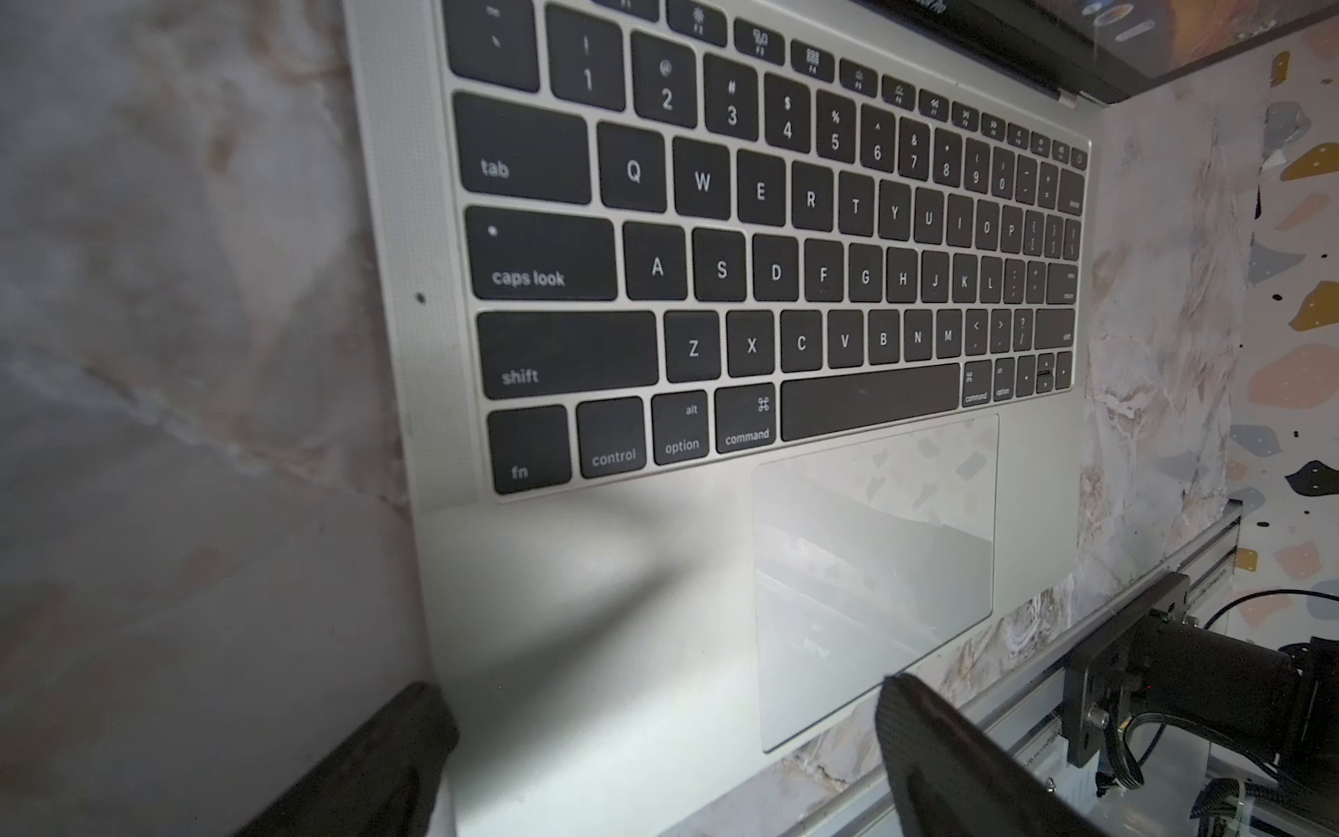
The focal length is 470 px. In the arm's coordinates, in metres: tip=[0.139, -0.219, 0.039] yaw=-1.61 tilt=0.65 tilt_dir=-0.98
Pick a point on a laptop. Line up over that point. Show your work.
Laptop: at (736, 224)
Spot straight below the gripper: (613, 649)
Offset right in the picture ≈ 0.035 m
Offset up in the picture ≈ 0.097 m
Picture right, in the arm's axes = (cos(yaw), sin(yaw)) = (cos(-1.61), sin(-1.61)) = (-0.039, -0.999)
Picture up, in the arm's axes = (-sin(yaw), cos(yaw)) = (0.999, -0.039)
Move = offset right × picture right + offset up × picture up = 0.035 × (-0.039, -0.999) + 0.097 × (0.999, -0.039) = (0.096, -0.039) m
Target = tip + move = (0.139, -0.219) + (0.096, -0.039) = (0.235, -0.258) m
Length of the move = √(0.096² + (-0.039)²) = 0.104 m
Lined up before moving (within 0.02 m)? 0.104 ≥ 0.02, so no
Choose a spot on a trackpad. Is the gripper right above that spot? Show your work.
Trackpad: at (872, 515)
Spot straight below the gripper: (613, 649)
Offset right in the picture ≈ 0.099 m
Offset up in the picture ≈ 0.018 m
Picture right, in the arm's axes = (cos(yaw), sin(yaw)) = (cos(-1.61), sin(-1.61)) = (-0.039, -0.999)
Picture up, in the arm's axes = (-sin(yaw), cos(yaw)) = (0.999, -0.039)
Move = offset right × picture right + offset up × picture up = 0.099 × (-0.039, -0.999) + 0.018 × (0.999, -0.039) = (0.014, -0.100) m
Target = tip + move = (0.139, -0.219) + (0.014, -0.100) = (0.153, -0.319) m
Length of the move = √(0.014² + (-0.100)²) = 0.101 m
Lined up (within 0.02 m)? 0.101 ≥ 0.02, so no
